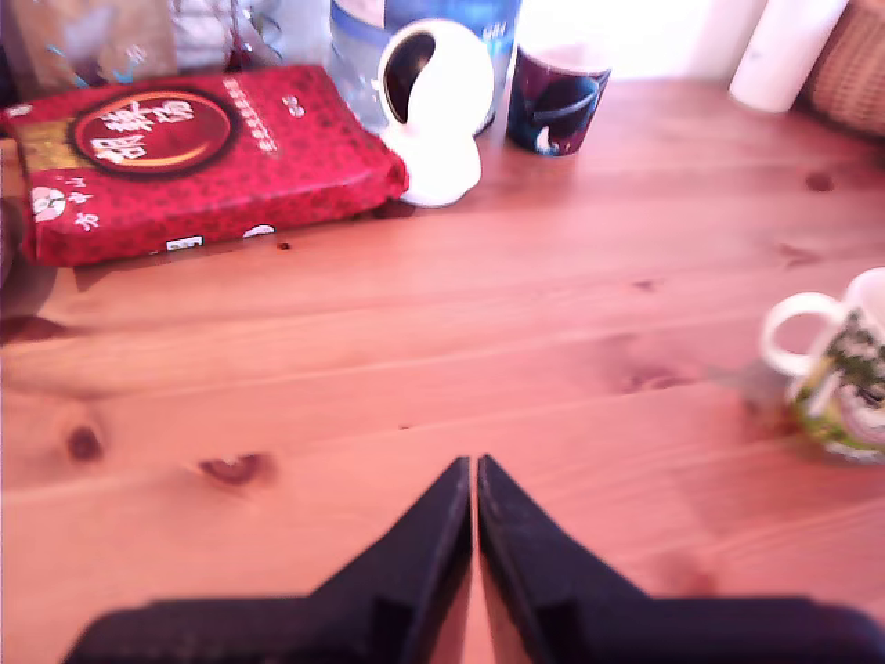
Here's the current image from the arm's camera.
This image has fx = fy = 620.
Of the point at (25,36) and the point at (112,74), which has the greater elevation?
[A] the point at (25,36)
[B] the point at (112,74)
[A] the point at (25,36)
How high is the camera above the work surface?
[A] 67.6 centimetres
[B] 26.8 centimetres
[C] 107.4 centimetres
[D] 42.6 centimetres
[B] 26.8 centimetres
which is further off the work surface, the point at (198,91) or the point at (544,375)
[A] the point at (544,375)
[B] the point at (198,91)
[B] the point at (198,91)
